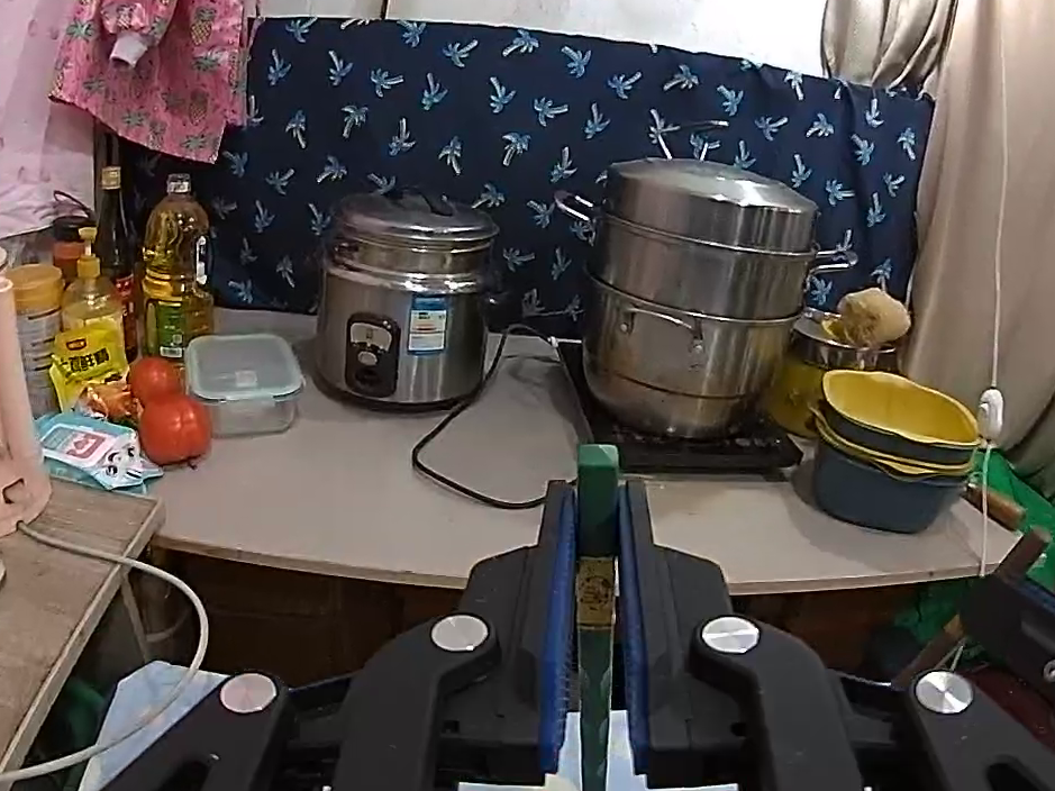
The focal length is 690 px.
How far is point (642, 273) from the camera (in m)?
0.81
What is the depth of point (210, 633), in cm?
71.1
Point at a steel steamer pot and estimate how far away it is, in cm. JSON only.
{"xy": [703, 262], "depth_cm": 77.7}
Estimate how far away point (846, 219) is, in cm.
111.9
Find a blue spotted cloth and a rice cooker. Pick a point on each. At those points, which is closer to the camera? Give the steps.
Blue spotted cloth: pixel (497, 119), depth ≈ 104.9 cm
Rice cooker: pixel (410, 282), depth ≈ 82.9 cm
Compare the depths: 82.9 < 104.9
Closer: rice cooker
